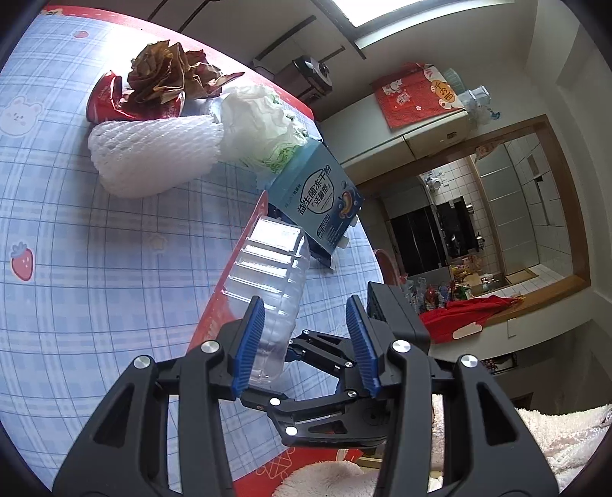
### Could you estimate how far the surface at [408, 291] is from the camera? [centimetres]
259.9 centimetres

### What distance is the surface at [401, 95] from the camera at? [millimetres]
1322 millimetres

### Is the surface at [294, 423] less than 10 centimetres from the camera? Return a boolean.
false

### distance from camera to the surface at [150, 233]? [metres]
0.178 metres

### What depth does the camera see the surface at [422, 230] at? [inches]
122.4 inches

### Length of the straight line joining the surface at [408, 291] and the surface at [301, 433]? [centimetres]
280.1 centimetres

